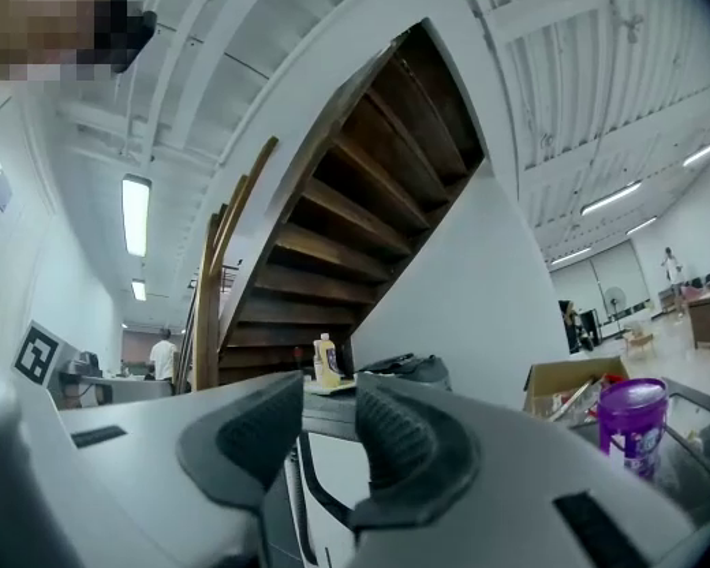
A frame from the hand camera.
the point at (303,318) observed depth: 60.6 in
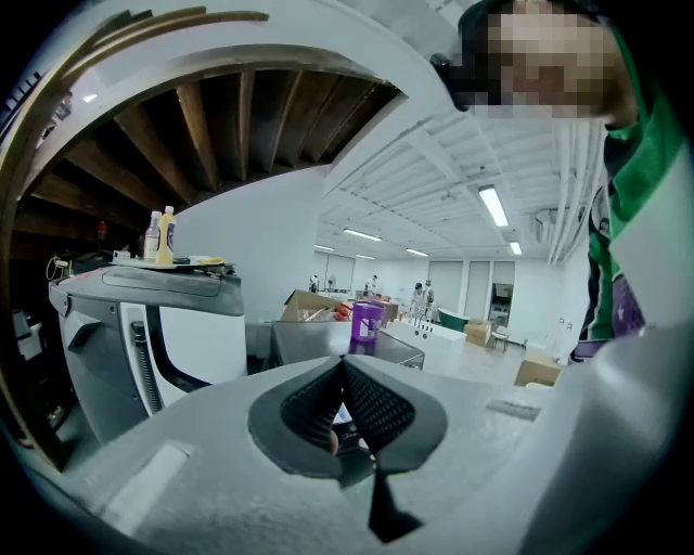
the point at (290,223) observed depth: 67.5 in
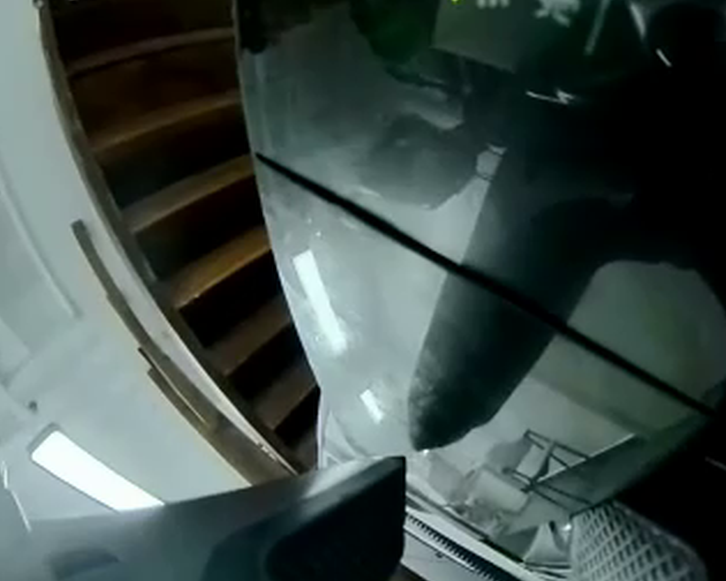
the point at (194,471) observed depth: 67.2 in
